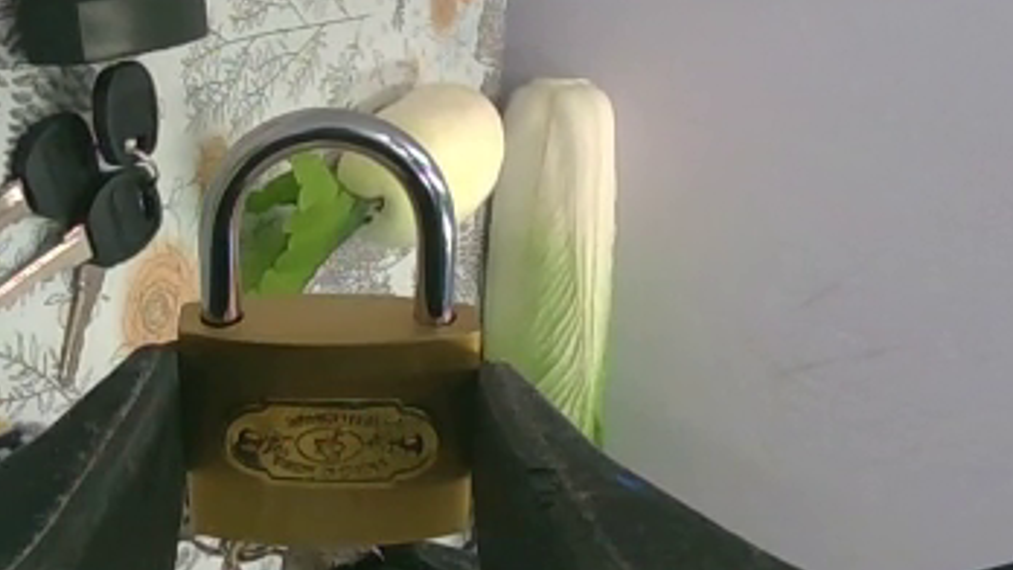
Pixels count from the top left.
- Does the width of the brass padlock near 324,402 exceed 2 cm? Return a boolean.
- true
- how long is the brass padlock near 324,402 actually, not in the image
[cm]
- 5 cm
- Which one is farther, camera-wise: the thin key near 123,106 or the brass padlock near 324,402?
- the thin key
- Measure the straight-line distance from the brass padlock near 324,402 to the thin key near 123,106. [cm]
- 19 cm
